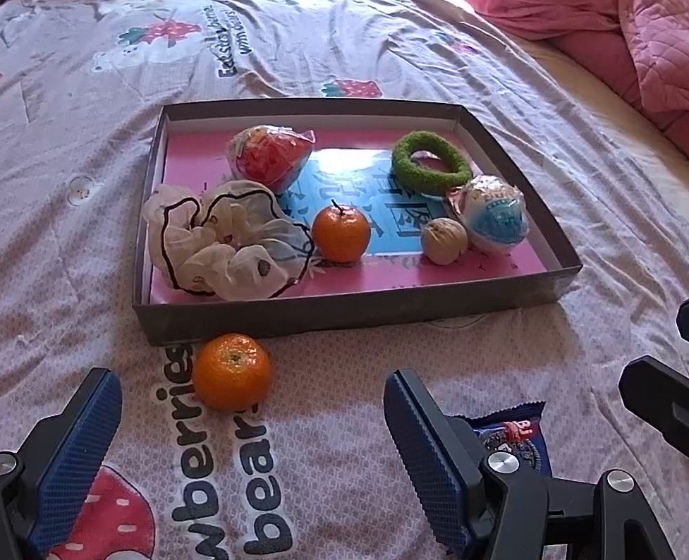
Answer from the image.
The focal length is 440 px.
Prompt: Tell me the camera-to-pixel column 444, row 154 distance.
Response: 38.1 cm.

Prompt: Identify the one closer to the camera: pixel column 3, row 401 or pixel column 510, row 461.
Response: Pixel column 510, row 461.

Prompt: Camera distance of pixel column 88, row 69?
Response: 41.9 cm.

